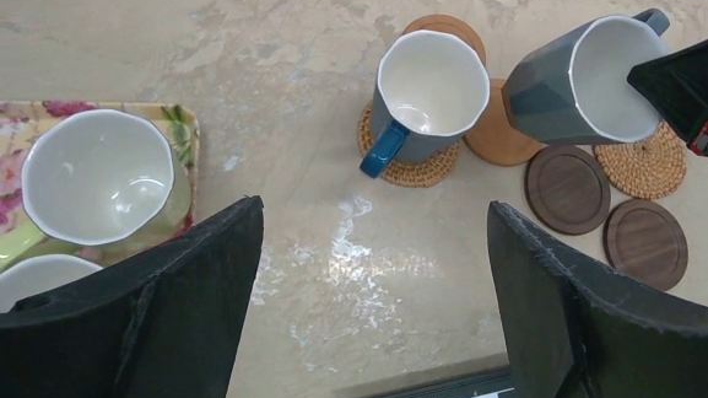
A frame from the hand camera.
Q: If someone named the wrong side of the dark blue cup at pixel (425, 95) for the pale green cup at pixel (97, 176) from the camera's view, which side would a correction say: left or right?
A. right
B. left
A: B
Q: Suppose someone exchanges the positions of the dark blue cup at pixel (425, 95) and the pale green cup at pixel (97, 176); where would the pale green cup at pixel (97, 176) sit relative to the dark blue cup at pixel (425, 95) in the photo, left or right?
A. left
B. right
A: B
